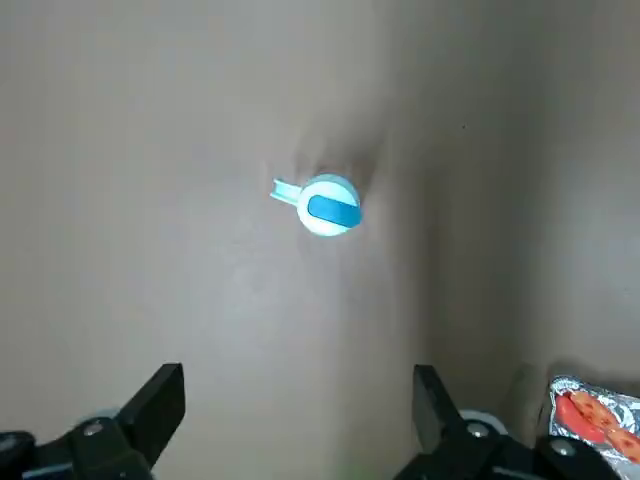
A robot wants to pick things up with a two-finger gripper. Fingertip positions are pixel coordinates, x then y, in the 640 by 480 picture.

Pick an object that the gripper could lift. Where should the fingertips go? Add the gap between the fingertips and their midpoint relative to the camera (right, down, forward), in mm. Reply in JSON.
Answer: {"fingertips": [[290, 197], [370, 210]], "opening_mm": 85, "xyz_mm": [9, -43, 408]}

